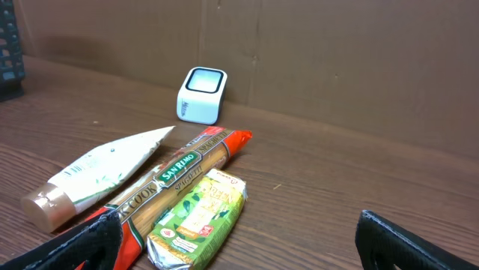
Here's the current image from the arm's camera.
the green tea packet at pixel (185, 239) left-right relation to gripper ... left
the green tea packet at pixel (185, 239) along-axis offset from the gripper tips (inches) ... 4.1
